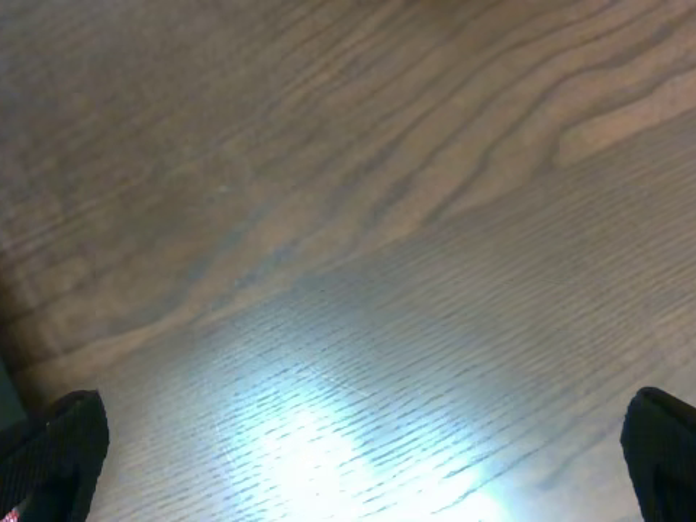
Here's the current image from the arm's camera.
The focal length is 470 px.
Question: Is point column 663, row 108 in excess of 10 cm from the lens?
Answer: yes

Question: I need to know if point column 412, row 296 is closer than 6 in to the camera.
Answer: no

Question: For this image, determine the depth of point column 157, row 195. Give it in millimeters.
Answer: about 264 mm

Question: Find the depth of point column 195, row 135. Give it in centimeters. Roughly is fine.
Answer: about 26 cm

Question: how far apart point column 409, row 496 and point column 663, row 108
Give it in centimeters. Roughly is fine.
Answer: about 27 cm

